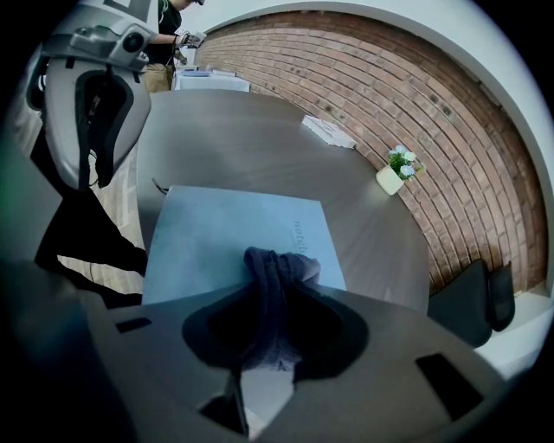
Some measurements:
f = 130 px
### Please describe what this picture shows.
A gripper holds a dark blue cloth above a light-blue, flat rectangular item on a grey table, with a small potted plant, a curved brick wall and a partly visible person beyond.

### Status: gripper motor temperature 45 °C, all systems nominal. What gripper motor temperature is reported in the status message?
45 °C.

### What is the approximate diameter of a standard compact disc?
A standard compact disc is approximately 12 centimetres in diameter.

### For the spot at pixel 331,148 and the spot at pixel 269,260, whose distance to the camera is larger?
spot at pixel 331,148

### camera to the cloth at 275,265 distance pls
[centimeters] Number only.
11

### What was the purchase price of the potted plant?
The photo cannot show that.

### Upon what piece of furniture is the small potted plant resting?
The small potted plant is resting on the table.

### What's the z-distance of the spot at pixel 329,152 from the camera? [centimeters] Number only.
38

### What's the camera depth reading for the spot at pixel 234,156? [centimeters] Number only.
21

